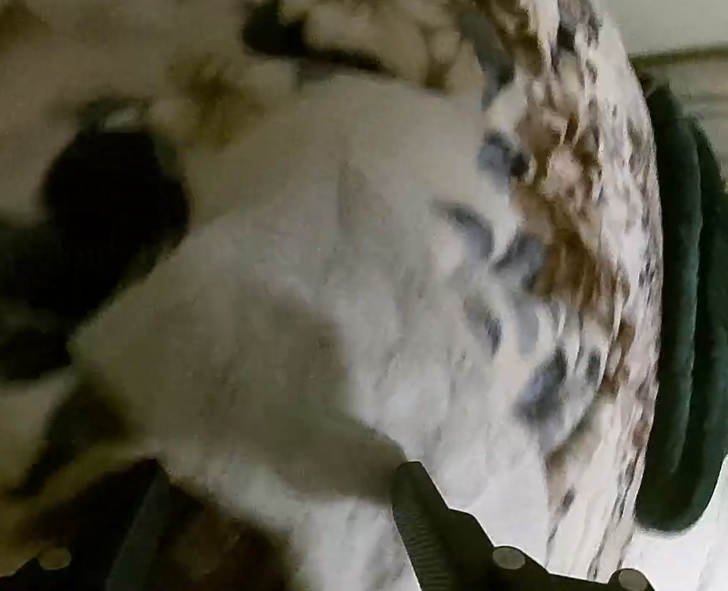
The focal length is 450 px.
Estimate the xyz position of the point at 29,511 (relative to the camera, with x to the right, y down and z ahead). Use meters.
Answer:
(-0.067, 0.043, 0.064)

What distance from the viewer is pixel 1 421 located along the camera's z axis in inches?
2.48

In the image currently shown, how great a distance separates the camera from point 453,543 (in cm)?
8.5

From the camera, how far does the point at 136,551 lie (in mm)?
71

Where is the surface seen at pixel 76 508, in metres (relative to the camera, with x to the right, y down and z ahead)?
(-0.059, 0.044, 0.072)

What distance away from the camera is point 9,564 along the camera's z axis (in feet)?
0.193

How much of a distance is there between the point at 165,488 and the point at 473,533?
7.1cm

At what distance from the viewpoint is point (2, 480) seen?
0.062 metres

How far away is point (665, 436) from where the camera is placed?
0.637 metres

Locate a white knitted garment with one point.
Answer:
[334, 309]

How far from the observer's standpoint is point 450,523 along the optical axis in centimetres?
9.4

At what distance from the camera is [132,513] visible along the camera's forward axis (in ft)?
0.243
